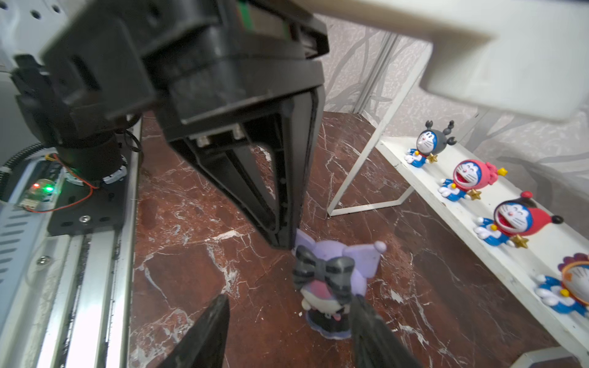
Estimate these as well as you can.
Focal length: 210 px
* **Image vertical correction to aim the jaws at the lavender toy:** up
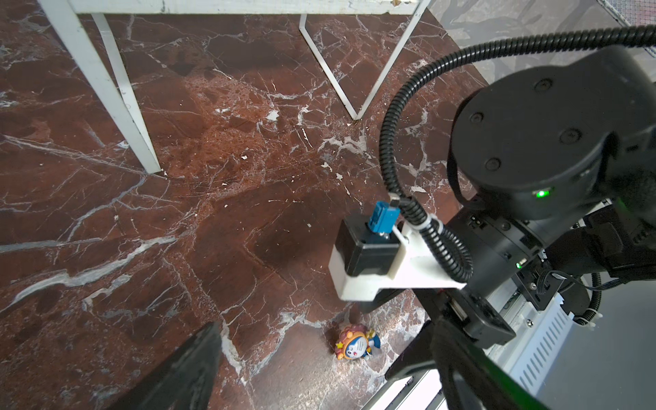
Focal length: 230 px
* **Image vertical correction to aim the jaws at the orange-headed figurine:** down
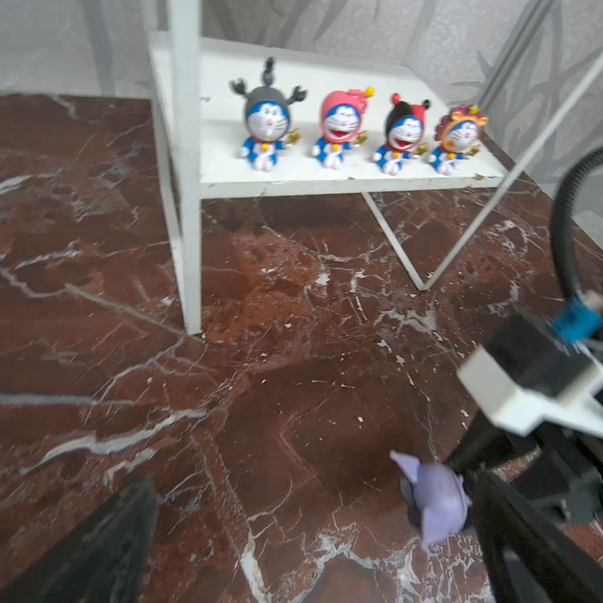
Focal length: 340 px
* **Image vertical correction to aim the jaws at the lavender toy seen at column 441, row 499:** down
